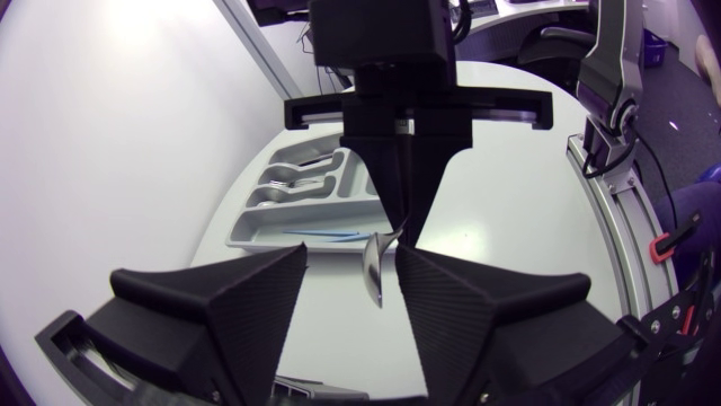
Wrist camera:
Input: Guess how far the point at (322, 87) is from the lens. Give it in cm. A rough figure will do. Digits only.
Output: 139
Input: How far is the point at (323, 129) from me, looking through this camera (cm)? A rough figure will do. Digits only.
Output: 72
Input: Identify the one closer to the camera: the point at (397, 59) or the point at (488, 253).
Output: point at (397, 59)
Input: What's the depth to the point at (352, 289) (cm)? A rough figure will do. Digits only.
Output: 34
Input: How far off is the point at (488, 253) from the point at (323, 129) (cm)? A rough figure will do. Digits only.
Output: 56
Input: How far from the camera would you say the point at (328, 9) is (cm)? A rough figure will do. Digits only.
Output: 7
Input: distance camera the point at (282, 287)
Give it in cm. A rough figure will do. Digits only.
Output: 8
